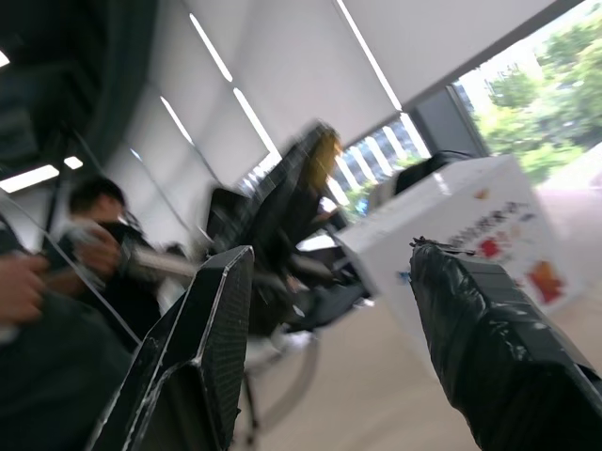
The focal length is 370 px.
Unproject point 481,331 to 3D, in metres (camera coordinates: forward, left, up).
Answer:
(0.066, -0.033, -0.019)

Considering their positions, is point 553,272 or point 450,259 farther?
point 553,272

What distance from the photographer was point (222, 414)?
0.069 m

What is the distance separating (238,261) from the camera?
3.44 inches

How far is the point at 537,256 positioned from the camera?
317 mm

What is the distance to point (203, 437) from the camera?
6.5 centimetres

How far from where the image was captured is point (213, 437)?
6.7cm

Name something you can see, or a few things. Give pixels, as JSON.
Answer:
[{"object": "seated person", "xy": [89, 244]}]

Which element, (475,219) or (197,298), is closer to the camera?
(197,298)

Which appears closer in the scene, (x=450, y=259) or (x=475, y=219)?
(x=450, y=259)

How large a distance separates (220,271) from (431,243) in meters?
0.053

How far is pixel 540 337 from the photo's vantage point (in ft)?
0.197

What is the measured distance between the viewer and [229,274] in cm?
8.0

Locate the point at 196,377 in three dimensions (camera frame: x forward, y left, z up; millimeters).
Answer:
(59, 16, -24)

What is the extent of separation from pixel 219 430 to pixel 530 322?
59 millimetres

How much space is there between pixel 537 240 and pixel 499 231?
3.3 cm

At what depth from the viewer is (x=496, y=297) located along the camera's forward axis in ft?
0.221

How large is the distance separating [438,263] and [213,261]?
5.1 cm
